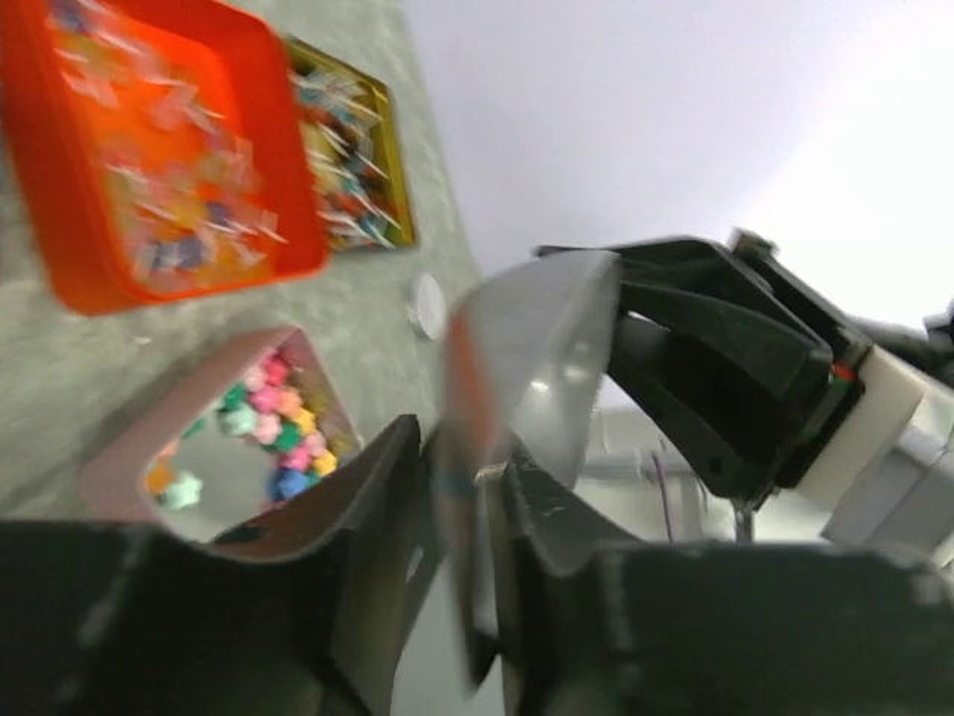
How far forward must the end effector still travel before its fingertips come level with the orange tray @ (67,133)?
=> 18.0 cm
In this wrist-cam shot, is the orange tray on the left or the right side of the fingers?
=> Left
